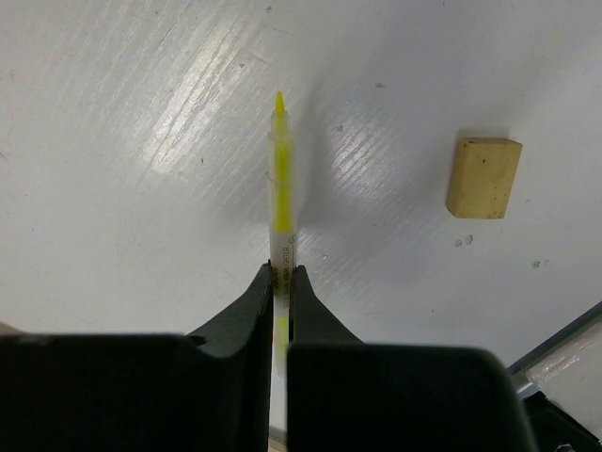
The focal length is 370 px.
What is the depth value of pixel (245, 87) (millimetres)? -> Its depth is about 146mm.
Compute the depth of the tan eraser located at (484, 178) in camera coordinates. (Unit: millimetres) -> About 150mm from the camera.
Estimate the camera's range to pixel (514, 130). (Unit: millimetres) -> Somewhere near 153mm.
